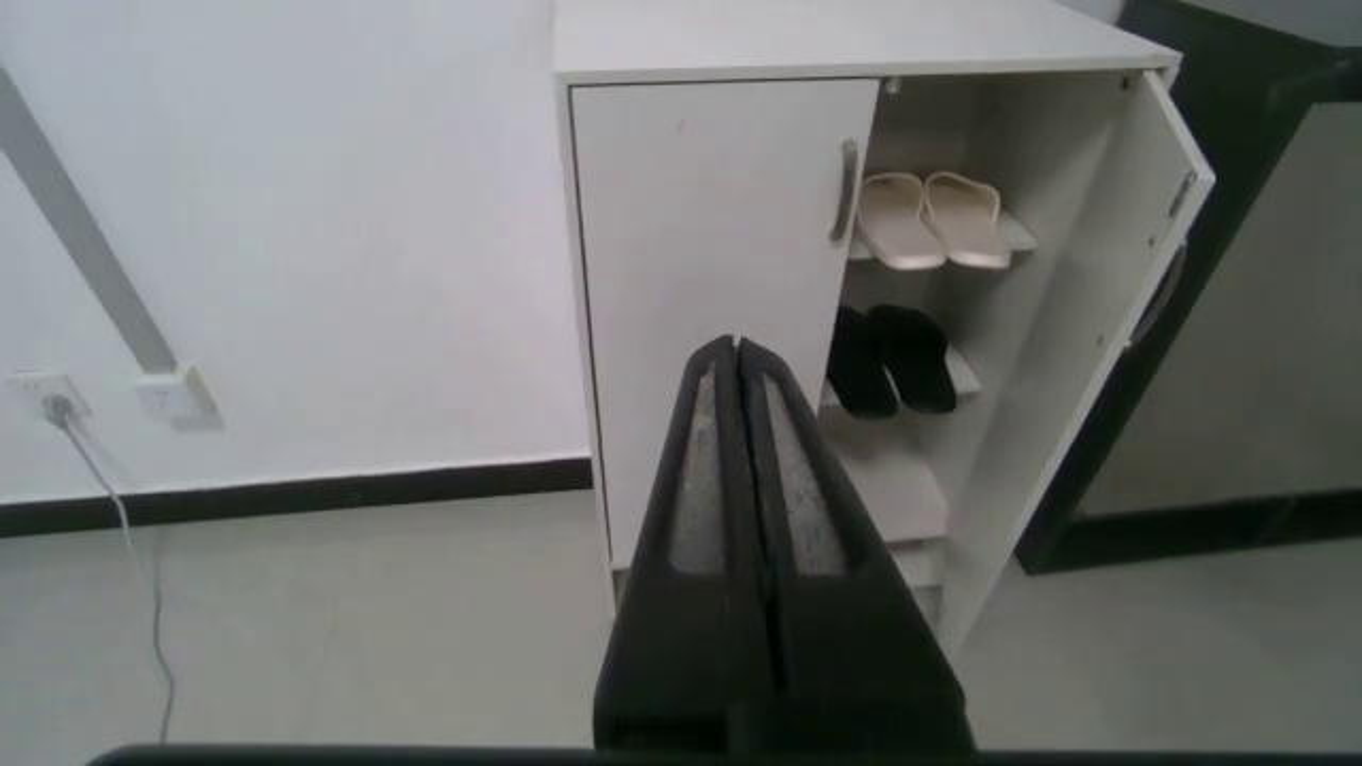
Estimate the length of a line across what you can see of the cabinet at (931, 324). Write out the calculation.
Real size ≈ 53.9 cm
Edges: (579, 324), (1133, 324)
Apparent size = 1133 - 579 = 554 px
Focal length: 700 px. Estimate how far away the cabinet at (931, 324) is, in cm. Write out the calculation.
Depth = focal length · real size / apparent size = 700 · 53.9 / 554 = 68.1 cm
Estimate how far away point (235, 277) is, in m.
0.924
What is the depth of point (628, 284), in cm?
65.9
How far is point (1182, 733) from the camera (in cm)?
99.5
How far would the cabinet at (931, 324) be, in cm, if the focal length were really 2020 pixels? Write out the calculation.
Depth = focal length · real size / apparent size = 2020 · 53.9 / 554 = 196.5 cm
